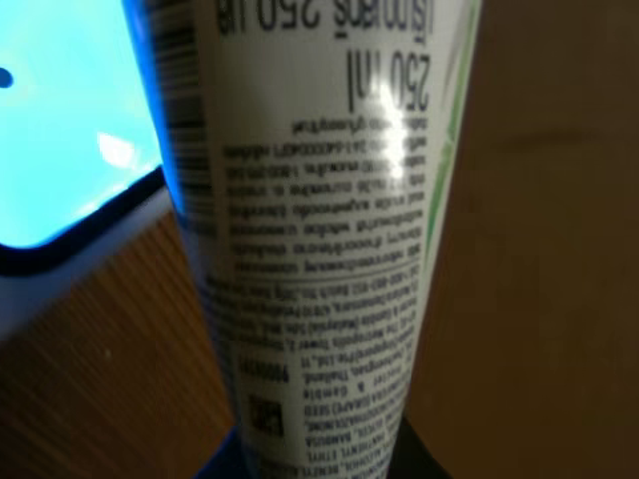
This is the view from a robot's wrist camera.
Which is the more distant of the surface at column 77, row 249 and the surface at column 43, row 385?
Answer: the surface at column 43, row 385
Where along the depth axis is the surface at column 529, row 409, counting from the camera in cm?
Answer: 29 cm
Depth-wise, the surface at column 128, row 322 or the surface at column 87, row 262: which comes first?
Answer: the surface at column 87, row 262
Is it more than 10 cm from the camera to the surface at column 81, row 297? (yes/no)
Answer: yes
Tell me the distance from the camera to the surface at column 148, row 354. Use cm.
Answer: 21 cm
